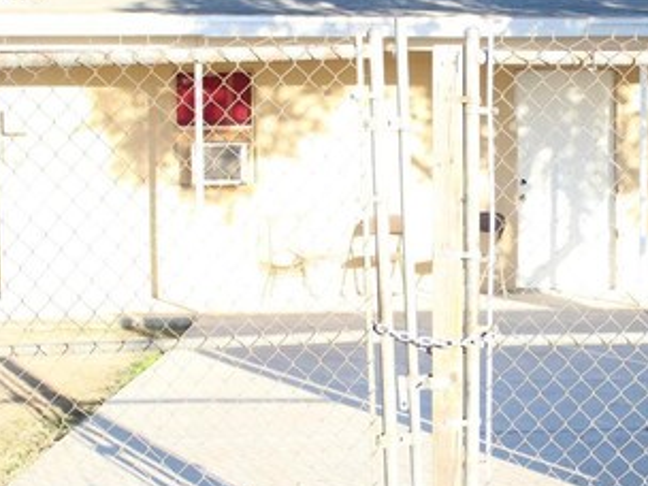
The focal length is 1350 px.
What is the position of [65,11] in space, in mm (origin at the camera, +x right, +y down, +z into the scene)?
(-2329, -2090, 12641)

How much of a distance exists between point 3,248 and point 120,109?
1.79 m

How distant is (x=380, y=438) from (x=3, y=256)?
989cm

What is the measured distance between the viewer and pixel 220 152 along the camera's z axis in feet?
45.4

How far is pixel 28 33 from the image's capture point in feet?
40.5

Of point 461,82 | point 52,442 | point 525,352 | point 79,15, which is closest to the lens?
point 461,82

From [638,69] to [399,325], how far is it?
487 cm

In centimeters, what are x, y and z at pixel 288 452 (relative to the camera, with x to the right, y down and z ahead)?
(-19, 114, 736)

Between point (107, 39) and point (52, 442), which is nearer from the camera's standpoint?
point (52, 442)

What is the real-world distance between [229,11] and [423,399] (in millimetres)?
5454

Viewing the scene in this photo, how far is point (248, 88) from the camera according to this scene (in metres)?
13.8

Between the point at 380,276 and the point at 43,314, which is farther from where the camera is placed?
the point at 43,314

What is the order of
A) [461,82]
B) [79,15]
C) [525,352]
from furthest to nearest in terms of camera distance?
[79,15], [525,352], [461,82]

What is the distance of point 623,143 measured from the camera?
1396 centimetres

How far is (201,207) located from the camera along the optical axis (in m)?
13.7

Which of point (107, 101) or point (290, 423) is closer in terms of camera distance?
point (290, 423)

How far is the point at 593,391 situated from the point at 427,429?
1513mm

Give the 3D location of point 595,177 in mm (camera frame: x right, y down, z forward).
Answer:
(2847, -687, 14043)

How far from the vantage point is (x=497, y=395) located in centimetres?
892

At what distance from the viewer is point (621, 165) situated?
13928 millimetres

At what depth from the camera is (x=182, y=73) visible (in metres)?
13.9

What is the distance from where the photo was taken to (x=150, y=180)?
13891 mm

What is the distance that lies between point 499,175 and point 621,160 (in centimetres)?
131
